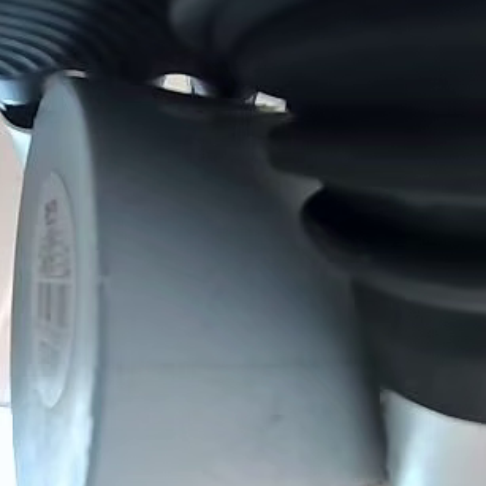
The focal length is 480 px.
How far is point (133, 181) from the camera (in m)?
0.071
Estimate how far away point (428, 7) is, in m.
0.047
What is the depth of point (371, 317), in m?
0.067
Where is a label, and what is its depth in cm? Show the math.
Pixel: (53, 230)
Edge pixels: (55, 173), (55, 404)
Size in pixels = 404 − 173 = 231 px
Physical size ≈ 3.8 cm
Depth = focal length × physical size / size in pixels = 480 × 3.8 / 231 = 7.9 cm
